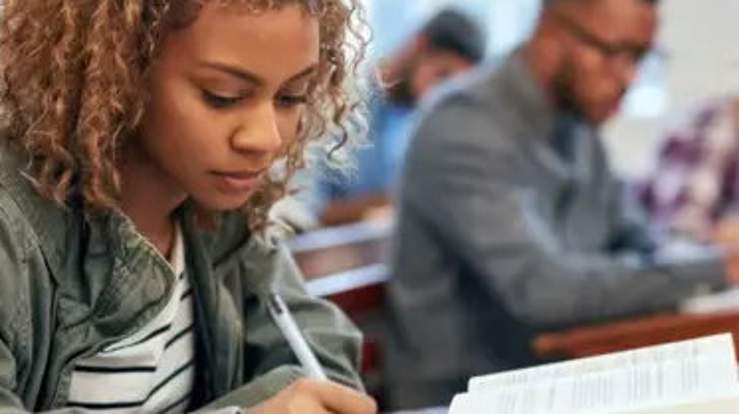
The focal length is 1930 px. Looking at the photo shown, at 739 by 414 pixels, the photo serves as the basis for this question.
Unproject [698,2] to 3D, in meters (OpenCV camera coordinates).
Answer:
(1.26, -0.78, 7.40)

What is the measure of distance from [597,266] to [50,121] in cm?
170

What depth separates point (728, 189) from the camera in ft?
16.8

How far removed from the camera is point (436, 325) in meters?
3.26

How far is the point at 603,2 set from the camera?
3516mm

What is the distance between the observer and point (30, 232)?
1.57 m

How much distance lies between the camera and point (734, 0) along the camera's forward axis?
7.35 m

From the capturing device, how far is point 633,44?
352 centimetres

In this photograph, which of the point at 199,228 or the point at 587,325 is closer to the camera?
the point at 199,228

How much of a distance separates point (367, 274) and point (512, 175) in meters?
0.30

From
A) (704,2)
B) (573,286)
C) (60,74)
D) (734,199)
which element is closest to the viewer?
(60,74)

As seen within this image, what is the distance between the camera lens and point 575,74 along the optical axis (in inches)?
137

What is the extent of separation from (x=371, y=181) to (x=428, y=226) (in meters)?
3.13

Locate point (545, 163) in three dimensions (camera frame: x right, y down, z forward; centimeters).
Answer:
(31, -8, 342)

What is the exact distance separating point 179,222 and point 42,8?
27cm

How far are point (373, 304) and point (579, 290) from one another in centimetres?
35

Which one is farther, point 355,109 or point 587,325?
point 587,325

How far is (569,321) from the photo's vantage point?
3179 mm

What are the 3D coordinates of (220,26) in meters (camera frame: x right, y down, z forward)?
(-0.12, -0.15, 1.62)

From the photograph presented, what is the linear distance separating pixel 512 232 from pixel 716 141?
6.81ft

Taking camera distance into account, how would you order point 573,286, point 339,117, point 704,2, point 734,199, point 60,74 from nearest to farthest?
point 60,74
point 339,117
point 573,286
point 734,199
point 704,2

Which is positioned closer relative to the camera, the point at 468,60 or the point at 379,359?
the point at 379,359

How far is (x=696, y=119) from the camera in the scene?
526 cm
